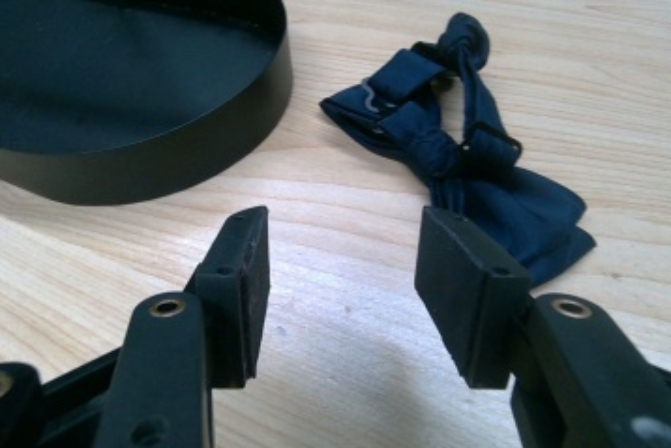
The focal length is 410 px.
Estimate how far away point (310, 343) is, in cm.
12.8
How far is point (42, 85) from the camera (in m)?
0.219
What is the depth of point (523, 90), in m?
0.194
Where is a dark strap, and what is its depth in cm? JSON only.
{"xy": [525, 209], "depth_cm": 13.7}
